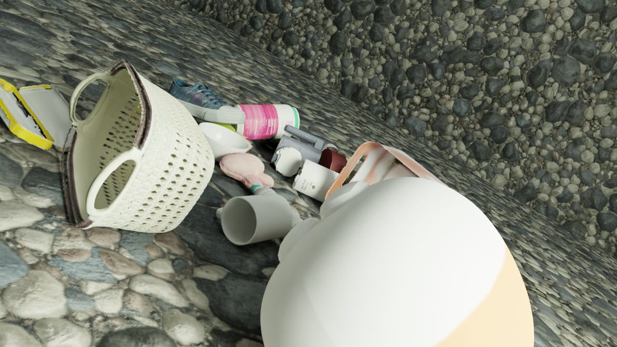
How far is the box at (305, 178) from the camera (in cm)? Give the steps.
Edge pixels: (276, 152), (336, 180)
Actual span ≈ 14.9 cm
Span in pixels = √((336 - 276)² + (180 - 152)²) = 66 px
Focal length ≈ 440 px
Distance = focal length · actual span / span in pixels = 440 · 14.9 / 66 = 99.3 cm
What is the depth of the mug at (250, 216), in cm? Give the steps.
Edge pixels: (221, 226), (292, 210)
Actual span ≈ 11.7 cm
Span in pixels = √((292 - 221)² + (226 - 210)²) = 73 px
Distance = focal length · actual span / span in pixels = 440 · 11.7 / 73 = 70.5 cm
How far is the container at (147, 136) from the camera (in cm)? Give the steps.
Edge pixels: (127, 61), (127, 230)
Actual span ≈ 23.1 cm
Span in pixels = 230 - 61 = 169 px
Distance = focal length · actual span / span in pixels = 440 · 23.1 / 169 = 60.1 cm
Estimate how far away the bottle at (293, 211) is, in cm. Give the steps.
Edge pixels: (255, 185), (299, 223)
Actual span ≈ 10.4 cm
Span in pixels = √((299 - 255)² + (223 - 185)²) = 58 px
Distance = focal length · actual span / span in pixels = 440 · 10.4 / 58 = 78.9 cm
